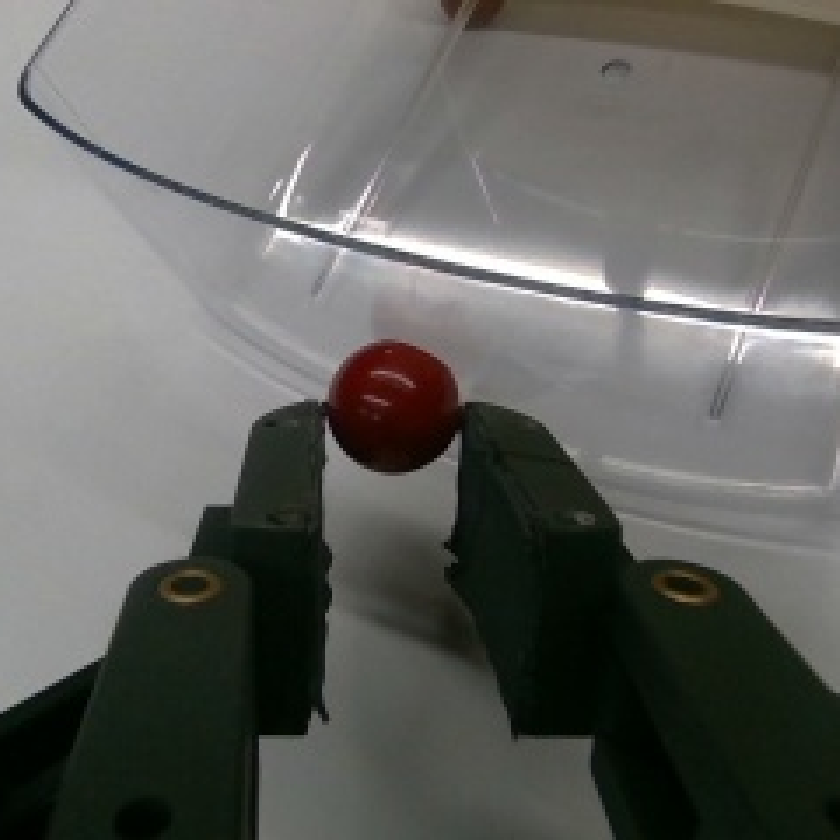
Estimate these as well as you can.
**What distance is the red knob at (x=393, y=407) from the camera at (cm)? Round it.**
roughly 9 cm

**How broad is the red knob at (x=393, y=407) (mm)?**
roughly 17 mm

